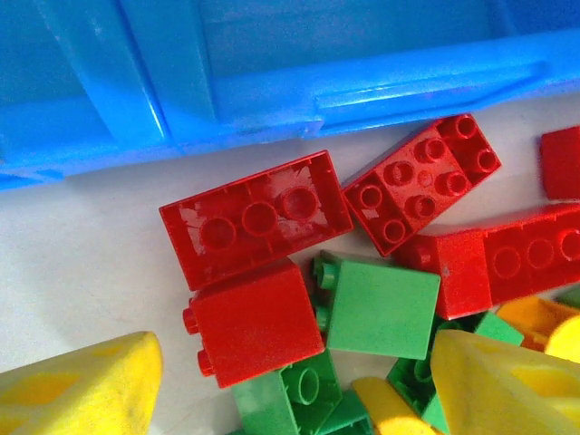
If pixel rows were numbered from the bottom of the photo upward, which of the red studded brick located at (421, 181) or the green square brick located at (381, 304) would sit on a higher-numbered row?
A) the green square brick
B) the red studded brick
B
Splitting the image down the middle and listing items per half, on which half's list, right or left, does the green square brick located at (381, 304) not appear?
A) right
B) left
B
